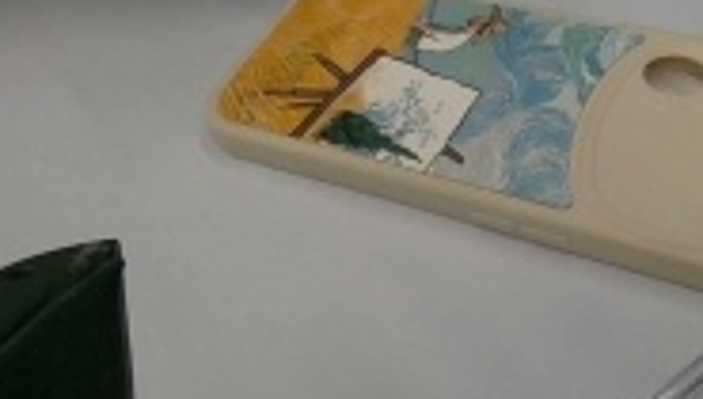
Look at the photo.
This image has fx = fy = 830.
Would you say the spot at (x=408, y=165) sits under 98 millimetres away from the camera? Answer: No.
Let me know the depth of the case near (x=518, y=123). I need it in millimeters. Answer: 224
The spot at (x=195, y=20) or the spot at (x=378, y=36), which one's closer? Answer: spot at (x=378, y=36)
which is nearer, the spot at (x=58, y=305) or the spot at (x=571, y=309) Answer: spot at (x=58, y=305)
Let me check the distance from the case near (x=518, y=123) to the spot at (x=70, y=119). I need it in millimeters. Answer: 149
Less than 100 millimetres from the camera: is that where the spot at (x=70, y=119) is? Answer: No.
